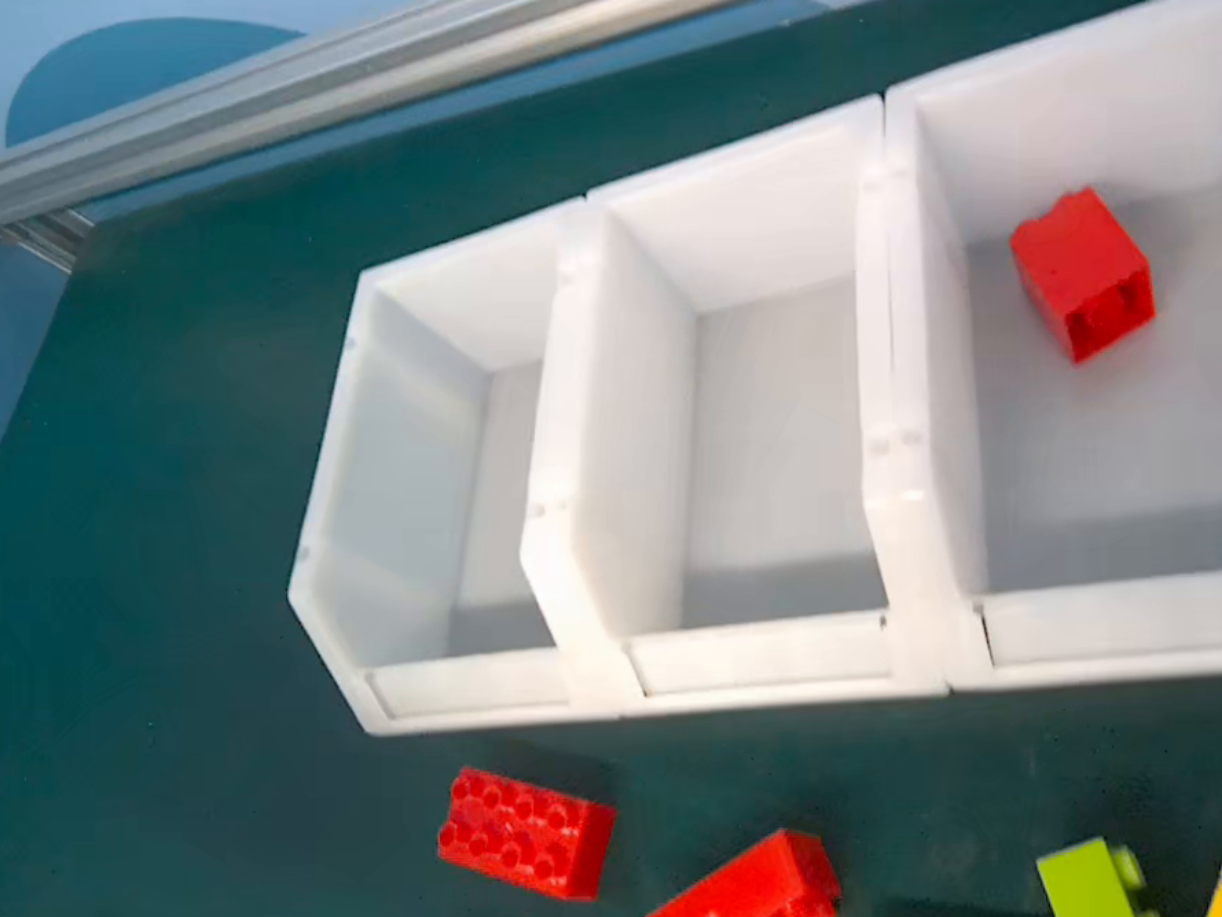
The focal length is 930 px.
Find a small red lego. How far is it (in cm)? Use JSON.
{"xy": [1081, 272], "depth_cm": 30.8}
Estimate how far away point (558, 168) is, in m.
0.503
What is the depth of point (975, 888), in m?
0.292
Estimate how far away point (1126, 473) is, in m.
0.311
